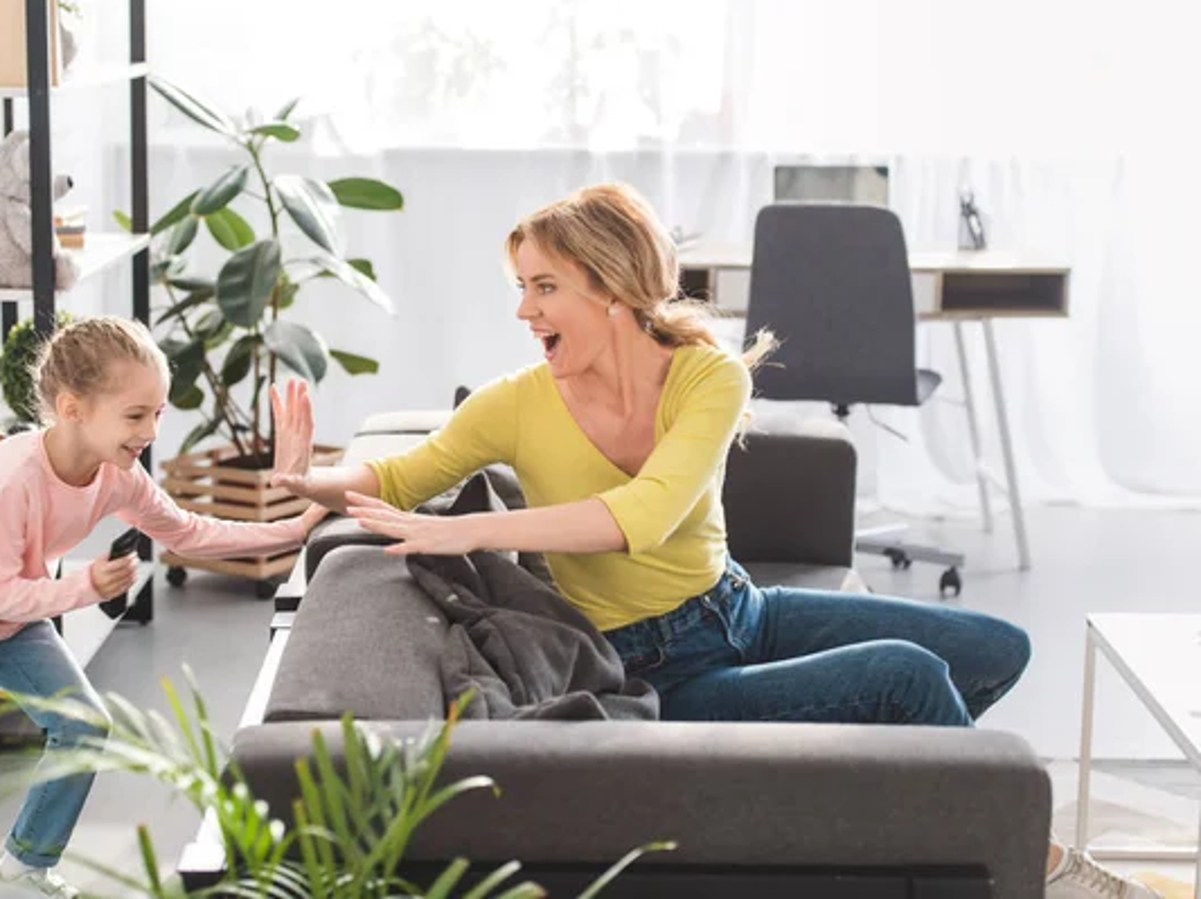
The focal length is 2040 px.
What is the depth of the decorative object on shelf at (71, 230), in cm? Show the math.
Endpoints: (69, 206), (69, 249)
Real size ≈ 7.9 cm
Size in the image = 249 - 206 = 43 px
Distance from the camera = focal length · real size / size in the image = 2040 · 7.9 / 43 = 374.8 cm
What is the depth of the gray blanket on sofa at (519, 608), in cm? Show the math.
Endpoints: (468, 479), (650, 720)
Real size ≈ 34.1 cm
Size in the image = √((650 - 468)² + (720 - 479)²) = 302 px
Distance from the camera = focal length · real size / size in the image = 2040 · 34.1 / 302 = 230.3 cm
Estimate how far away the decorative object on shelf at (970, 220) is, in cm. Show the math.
Endpoints: (971, 190), (969, 250)
Real size ≈ 15.3 cm
Size in the image = √((971 - 969)² + (250 - 190)²) = 60 px
Distance from the camera = focal length · real size / size in the image = 2040 · 15.3 / 60 = 520.2 cm
